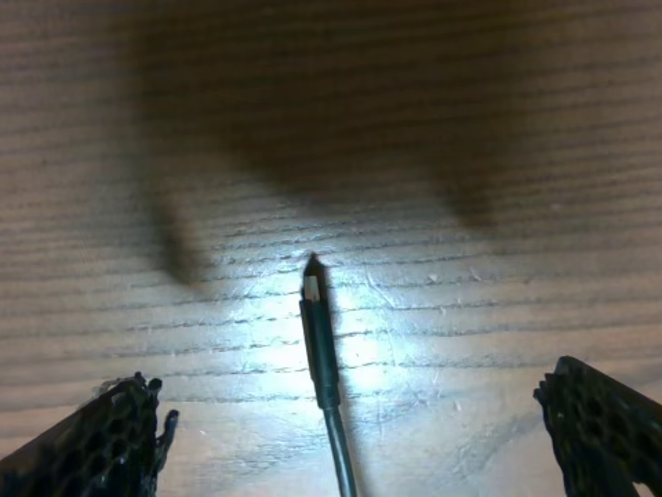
please estimate depth for the point at (396, 82)
Reply in plain English.
Maybe 0.110 m.

In terms of distance from the camera, does the point at (200, 362) exceed the point at (197, 73)?
yes

What is the distance between the camera and the point at (117, 153)? Reply in plain English.
It's 0.116 m away.

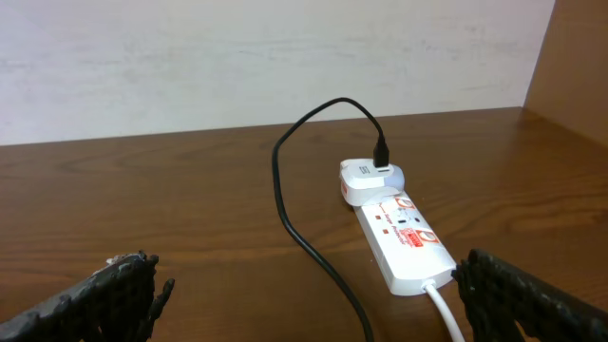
please estimate depth for the point at (316, 300)
Reply in plain English.
Maybe 0.272 m.

In terms of distance from the camera, does the point at (356, 80) exceed the point at (471, 178)?
yes

What is the distance between the camera and the point at (345, 24)? Reply in plain English.
It's 0.540 m away.

